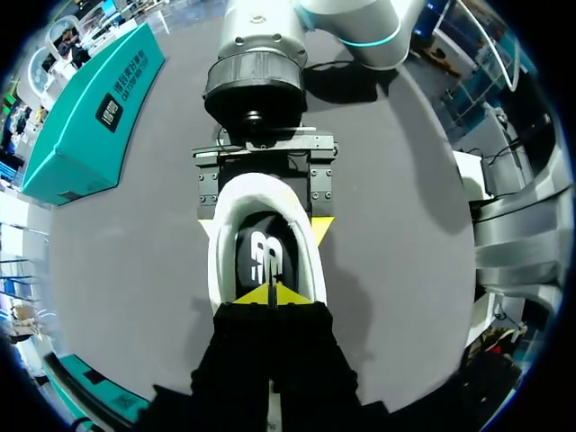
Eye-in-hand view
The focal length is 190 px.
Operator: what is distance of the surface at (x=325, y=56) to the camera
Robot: 287mm
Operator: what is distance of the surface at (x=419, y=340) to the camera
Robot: 179mm
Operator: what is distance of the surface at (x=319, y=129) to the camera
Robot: 245mm
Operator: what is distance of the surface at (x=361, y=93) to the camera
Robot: 263mm
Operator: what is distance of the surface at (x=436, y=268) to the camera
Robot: 202mm
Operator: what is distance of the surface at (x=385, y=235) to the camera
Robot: 214mm
